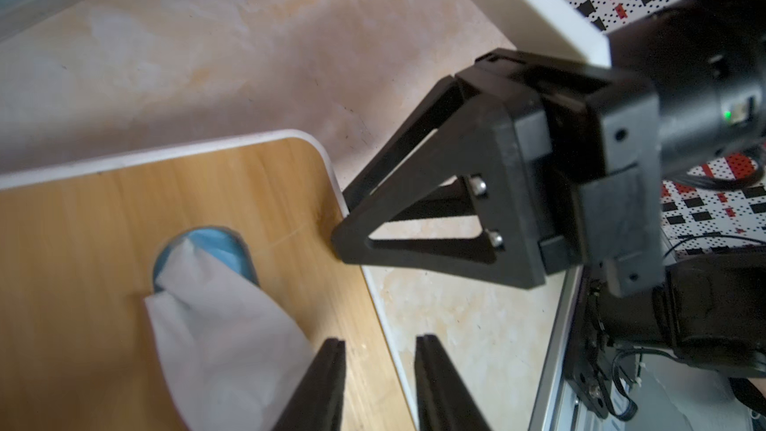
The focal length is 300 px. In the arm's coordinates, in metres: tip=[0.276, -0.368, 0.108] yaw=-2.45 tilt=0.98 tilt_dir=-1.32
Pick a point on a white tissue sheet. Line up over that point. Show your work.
White tissue sheet: at (236, 353)
Spot straight below the gripper: (335, 345)
Gap right in the image ≈ -0.039 m
Gap up in the image ≈ 0.001 m
Image right, in the arm's axes = (cos(yaw), sin(yaw)) = (cos(-2.45), sin(-2.45)) = (-0.770, -0.638)
Image up, in the arm's axes = (-sin(yaw), cos(yaw)) = (0.638, -0.770)
Move = gap right × image right + gap up × image up = -0.039 × (-0.770, -0.638) + 0.001 × (0.638, -0.770) = (0.031, 0.024) m
Target = tip + move = (0.276, -0.368) + (0.031, 0.024) = (0.307, -0.344) m
Distance to move = √(0.031² + 0.024²) = 0.039 m
Lined up already (within 0.02 m)? 0.039 ≥ 0.02, so no
